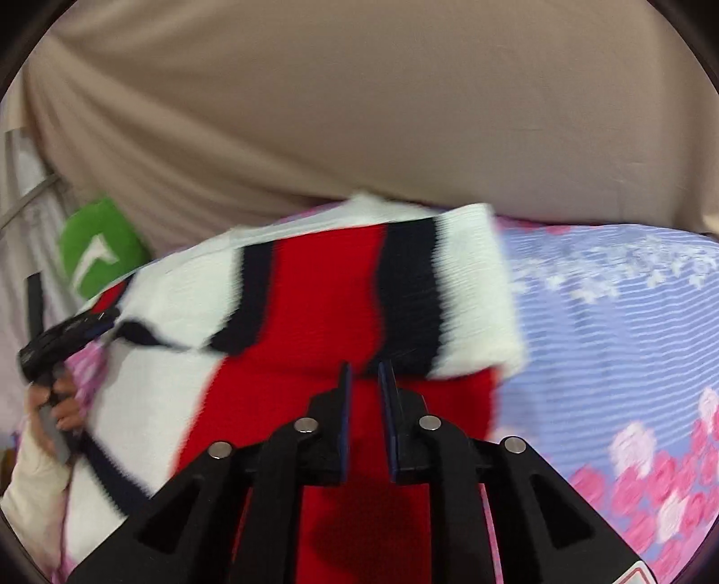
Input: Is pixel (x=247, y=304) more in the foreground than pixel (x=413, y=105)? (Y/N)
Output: N.
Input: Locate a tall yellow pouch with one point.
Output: No tall yellow pouch in this image.
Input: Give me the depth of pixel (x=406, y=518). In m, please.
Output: 0.122 m.
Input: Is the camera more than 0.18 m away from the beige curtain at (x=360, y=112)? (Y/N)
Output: Y.
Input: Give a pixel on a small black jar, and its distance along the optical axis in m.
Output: Not found.
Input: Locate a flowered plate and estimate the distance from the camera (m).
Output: Not in the image.
